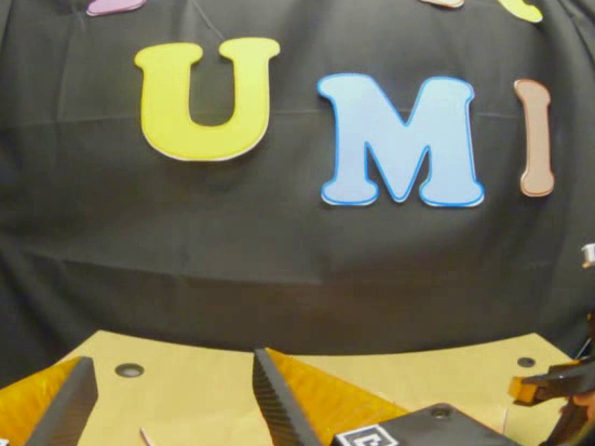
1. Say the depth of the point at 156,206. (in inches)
28.9 in.
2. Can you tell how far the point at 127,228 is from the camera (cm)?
73.0 cm.
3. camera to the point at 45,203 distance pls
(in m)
0.712 m.
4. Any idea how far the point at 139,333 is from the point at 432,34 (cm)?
114.7 cm.
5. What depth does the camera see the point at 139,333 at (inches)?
29.2 in.
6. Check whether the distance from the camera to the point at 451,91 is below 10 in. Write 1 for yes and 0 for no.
0
